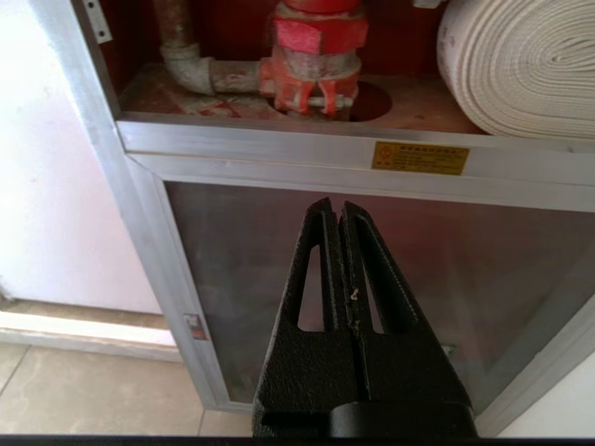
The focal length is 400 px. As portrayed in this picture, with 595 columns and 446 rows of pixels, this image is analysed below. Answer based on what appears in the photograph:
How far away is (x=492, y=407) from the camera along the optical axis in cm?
80.6

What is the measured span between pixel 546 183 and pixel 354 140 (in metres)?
0.202

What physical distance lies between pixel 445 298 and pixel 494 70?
0.323 meters

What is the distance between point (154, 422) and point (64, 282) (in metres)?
0.460

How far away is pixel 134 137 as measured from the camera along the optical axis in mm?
433

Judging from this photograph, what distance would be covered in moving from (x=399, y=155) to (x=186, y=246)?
311 millimetres

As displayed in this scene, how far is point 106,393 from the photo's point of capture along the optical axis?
3.892 feet

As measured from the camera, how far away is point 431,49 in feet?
1.574

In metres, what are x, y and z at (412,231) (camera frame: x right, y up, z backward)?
(0.139, -0.010, -0.482)

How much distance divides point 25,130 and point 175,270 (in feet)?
1.333

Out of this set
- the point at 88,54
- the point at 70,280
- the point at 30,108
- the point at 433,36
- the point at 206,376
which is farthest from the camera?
the point at 70,280

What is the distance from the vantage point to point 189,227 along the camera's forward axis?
524 mm

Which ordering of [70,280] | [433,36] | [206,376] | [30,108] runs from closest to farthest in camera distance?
[433,36] → [30,108] → [206,376] → [70,280]

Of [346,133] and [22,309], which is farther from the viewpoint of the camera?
[22,309]

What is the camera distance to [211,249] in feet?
1.807

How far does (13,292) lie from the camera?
1.138 meters

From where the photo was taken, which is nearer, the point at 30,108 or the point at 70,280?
the point at 30,108

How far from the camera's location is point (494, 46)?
356mm

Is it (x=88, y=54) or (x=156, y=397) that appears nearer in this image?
(x=88, y=54)

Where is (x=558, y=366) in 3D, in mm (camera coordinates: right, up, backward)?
(429, -236, -648)

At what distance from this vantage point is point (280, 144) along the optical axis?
415 mm

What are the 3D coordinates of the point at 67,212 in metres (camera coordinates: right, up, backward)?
(-0.491, 0.024, -0.869)

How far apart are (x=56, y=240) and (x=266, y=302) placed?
0.606 m
